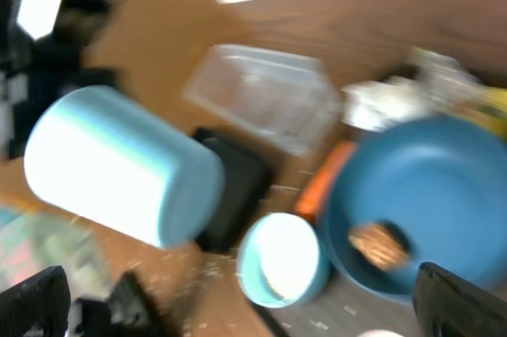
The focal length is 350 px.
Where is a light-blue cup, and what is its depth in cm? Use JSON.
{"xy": [281, 233], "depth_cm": 46.5}
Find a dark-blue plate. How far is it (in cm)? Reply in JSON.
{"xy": [434, 178], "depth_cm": 38.8}
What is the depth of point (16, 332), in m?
0.067
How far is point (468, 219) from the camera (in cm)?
34.8
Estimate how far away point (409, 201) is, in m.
0.397
